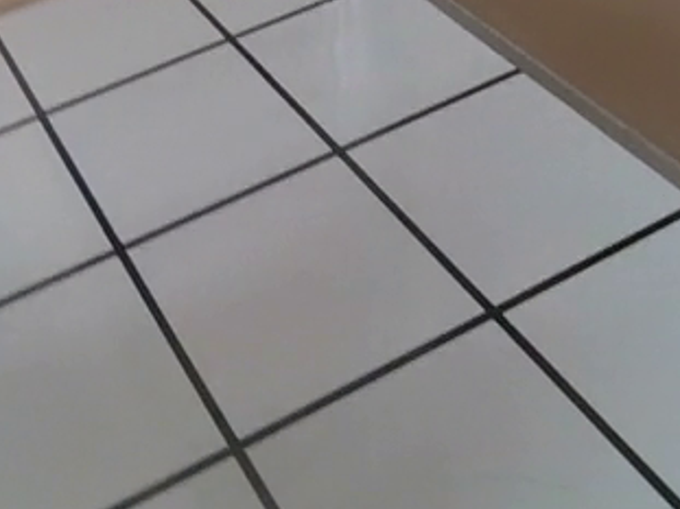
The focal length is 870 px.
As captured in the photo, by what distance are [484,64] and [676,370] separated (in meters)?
0.170

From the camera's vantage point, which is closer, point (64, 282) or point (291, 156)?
point (64, 282)

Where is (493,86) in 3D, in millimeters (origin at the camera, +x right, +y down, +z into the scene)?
(66, -74, 389)

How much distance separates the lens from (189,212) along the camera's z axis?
0.343 m

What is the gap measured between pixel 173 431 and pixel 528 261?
0.140 meters

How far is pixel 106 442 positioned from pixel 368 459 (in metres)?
0.084

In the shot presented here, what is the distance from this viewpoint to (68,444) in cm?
27.4

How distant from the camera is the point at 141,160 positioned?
0.364 meters

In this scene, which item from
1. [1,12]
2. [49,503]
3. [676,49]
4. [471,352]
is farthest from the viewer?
[1,12]

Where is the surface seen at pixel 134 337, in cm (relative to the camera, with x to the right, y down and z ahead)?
(-7.3, 3.0, 30.2)

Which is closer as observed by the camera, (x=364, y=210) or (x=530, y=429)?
(x=530, y=429)

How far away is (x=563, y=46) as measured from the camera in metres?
0.434

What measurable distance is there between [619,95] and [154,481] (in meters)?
0.276

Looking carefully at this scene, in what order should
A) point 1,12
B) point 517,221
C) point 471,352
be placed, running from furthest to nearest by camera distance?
point 1,12 > point 517,221 > point 471,352

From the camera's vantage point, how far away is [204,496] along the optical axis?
26.2 centimetres

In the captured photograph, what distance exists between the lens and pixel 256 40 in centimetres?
42.0

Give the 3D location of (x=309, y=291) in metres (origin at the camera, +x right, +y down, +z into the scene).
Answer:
(-0.012, 0.013, 0.315)

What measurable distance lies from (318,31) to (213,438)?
225 mm

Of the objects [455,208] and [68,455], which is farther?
[455,208]

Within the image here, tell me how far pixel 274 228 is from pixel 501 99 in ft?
0.393

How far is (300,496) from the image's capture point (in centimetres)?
26.2

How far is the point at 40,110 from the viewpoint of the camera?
39.0 cm

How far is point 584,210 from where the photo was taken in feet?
1.106
